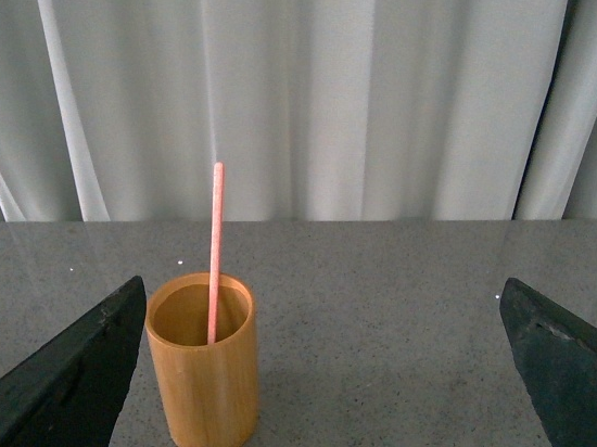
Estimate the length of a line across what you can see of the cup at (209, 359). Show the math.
Actual size ≈ 7.5 cm
Endpoints: (154, 362), (257, 357)
Size in pixels = √((257 − 154)² + (362 − 357)²) = 103 px
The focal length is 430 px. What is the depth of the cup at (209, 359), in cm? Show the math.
Distance = focal length × actual size ÷ size in pixels = 430 × 7.5 ÷ 103 = 31.3 cm
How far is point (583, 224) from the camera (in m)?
0.63
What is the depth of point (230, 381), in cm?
31.0
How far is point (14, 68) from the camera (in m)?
0.56
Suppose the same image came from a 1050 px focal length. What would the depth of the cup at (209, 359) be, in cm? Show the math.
Distance = focal length × actual size ÷ size in pixels = 1050 × 7.5 ÷ 103 = 76.5 cm
